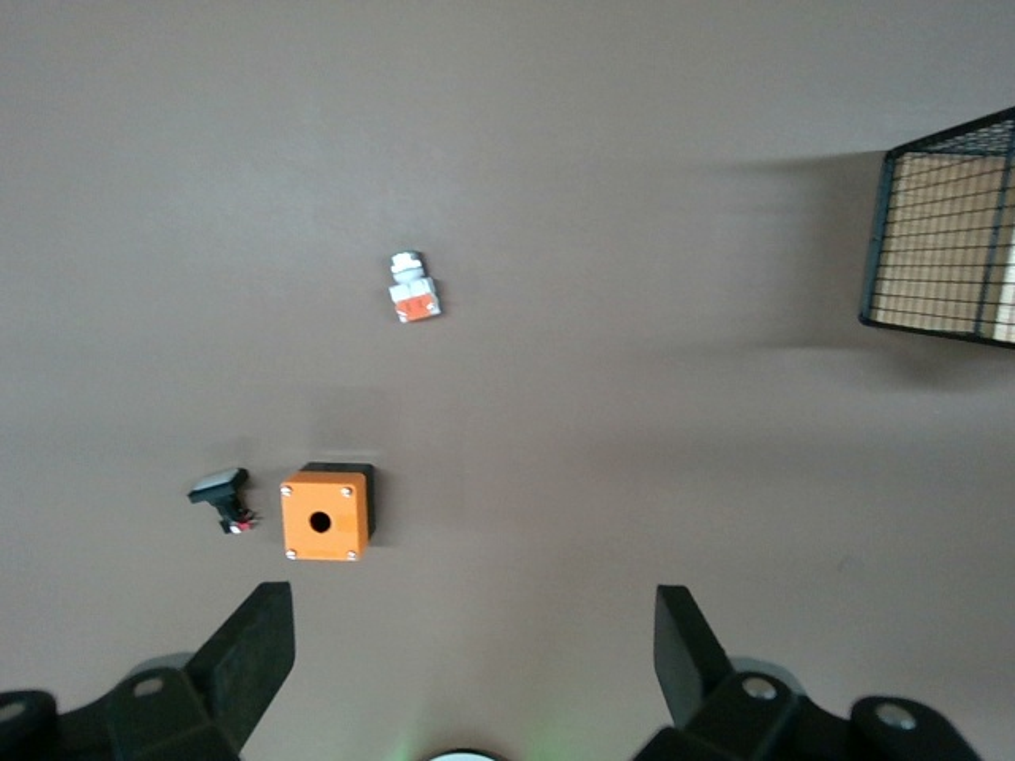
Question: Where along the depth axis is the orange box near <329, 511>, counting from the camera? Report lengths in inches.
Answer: 22.7 inches.

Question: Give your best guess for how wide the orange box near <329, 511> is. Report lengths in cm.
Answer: 8.4 centimeters.

